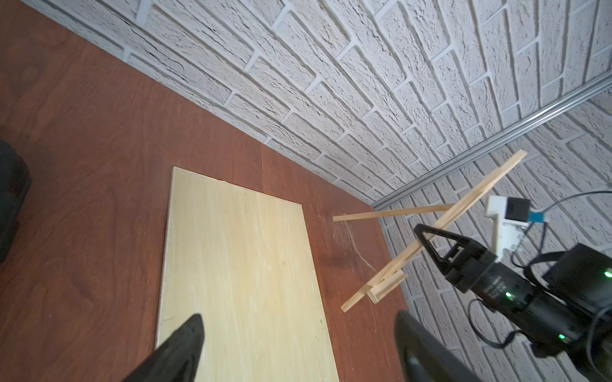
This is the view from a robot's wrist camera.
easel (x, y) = <388, 285>
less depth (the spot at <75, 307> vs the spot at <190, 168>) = spot at <75, 307>
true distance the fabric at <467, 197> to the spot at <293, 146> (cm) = No fabric in this image
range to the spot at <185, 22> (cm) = 36.7
